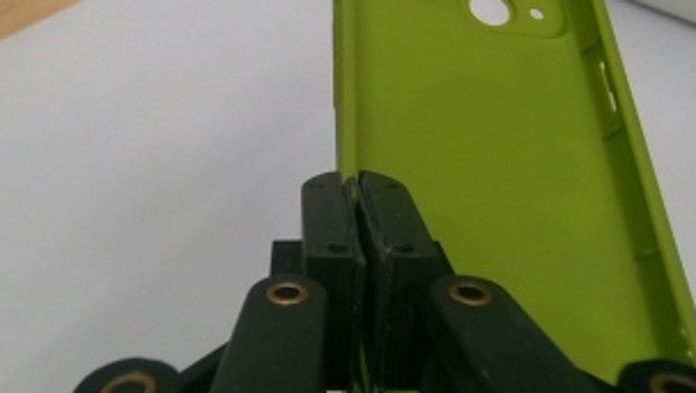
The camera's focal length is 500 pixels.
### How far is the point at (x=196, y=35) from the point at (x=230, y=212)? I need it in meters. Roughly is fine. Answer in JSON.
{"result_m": 0.16}

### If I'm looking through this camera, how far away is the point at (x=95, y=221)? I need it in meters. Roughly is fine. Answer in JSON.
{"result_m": 0.25}

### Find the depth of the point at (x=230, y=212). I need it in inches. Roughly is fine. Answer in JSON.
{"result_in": 10}

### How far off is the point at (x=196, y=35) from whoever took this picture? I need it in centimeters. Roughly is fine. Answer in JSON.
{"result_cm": 35}

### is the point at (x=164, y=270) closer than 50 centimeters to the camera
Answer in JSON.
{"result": true}

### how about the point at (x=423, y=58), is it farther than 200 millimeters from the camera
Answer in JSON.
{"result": false}

